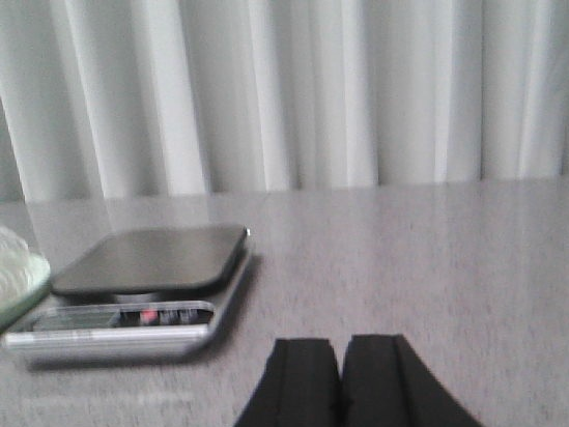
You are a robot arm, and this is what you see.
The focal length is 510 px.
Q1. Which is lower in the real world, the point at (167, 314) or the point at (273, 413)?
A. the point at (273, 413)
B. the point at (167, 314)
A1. B.

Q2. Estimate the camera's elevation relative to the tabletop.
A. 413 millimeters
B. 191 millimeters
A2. B.

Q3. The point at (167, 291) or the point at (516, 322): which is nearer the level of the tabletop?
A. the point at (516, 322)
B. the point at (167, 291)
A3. A.

